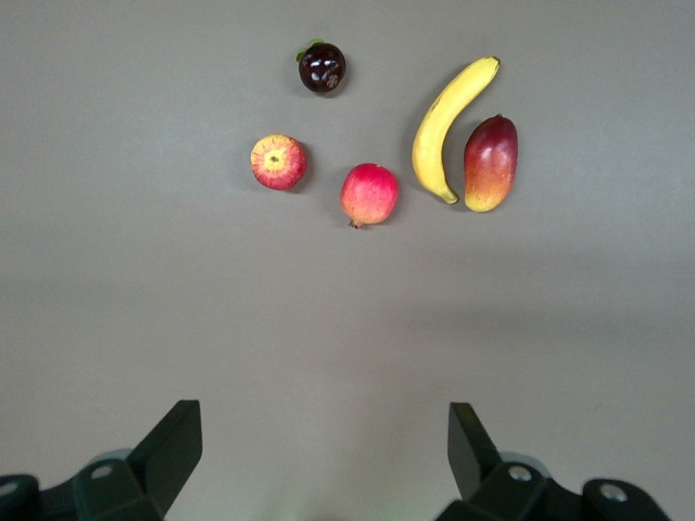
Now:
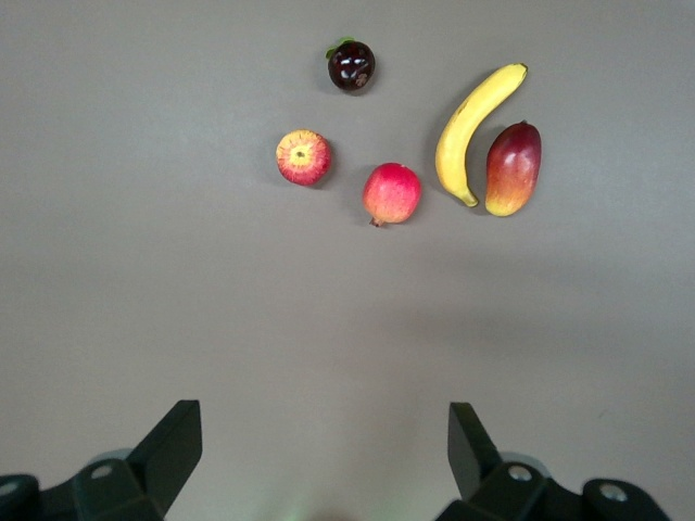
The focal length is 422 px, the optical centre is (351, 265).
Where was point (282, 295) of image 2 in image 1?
[266, 301]
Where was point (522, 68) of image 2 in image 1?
[495, 62]
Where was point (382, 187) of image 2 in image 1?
[358, 188]
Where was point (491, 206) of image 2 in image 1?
[470, 202]
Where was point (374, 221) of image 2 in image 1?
[352, 223]
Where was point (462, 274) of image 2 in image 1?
[445, 272]
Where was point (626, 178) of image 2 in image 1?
[606, 167]
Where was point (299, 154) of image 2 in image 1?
[273, 159]
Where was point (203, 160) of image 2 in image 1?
[180, 169]
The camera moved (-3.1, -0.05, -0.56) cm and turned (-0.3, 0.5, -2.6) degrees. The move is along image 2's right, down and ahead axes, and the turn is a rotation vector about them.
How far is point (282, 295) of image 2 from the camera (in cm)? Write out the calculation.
Same point in image 1: (266, 301)
Lens distortion: small
Corrected for the turn = (266, 301) rotated by (0.3, -0.5, 2.6) degrees = (261, 295)
Disparity in x = 261 - 282 = -21 px
Pixels from centre = 261 - 351 = -90 px
Depth = (focal length · move right - pixels from centre · move ahead) / disparity = (422 · (-3.1) - (-90) · (-0.56)) / (-21) = (-1308.2 - 50.4) / (-21) = -1358.6 / (-21) = 64.7 cm
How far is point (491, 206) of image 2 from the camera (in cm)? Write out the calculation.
Same point in image 1: (470, 202)
Lens distortion: small
Corrected for the turn = (470, 202) rotated by (0.3, -0.5, 2.6) degrees = (469, 205)
Disparity in x = 469 - 491 = -22 px
Pixels from centre = 469 - 351 = 118 px
Depth = (focal length · move right - pixels from centre · move ahead) / disparity = (422 · (-3.1) - 118 · (-0.56)) / (-22) = (-1308.2 - (-66.08)) / (-22) = -1242.12 / (-22) = 56.5 cm
